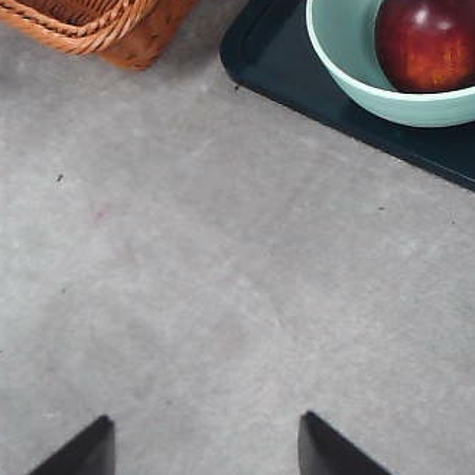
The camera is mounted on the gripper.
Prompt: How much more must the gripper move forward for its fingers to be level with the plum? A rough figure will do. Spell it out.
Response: twenty centimetres

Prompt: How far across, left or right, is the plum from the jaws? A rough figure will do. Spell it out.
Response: right: ten centimetres

